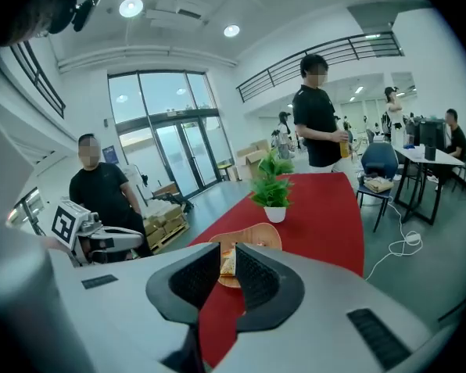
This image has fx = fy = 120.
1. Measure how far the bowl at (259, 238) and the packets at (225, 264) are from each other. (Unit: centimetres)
15.7 centimetres
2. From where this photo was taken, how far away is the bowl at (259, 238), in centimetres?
41.0 centimetres
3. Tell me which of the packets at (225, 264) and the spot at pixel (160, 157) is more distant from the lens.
the spot at pixel (160, 157)
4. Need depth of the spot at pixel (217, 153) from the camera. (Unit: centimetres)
419.5 centimetres
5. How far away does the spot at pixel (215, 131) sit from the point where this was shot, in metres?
4.101 metres
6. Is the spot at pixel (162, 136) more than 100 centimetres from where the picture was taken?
yes
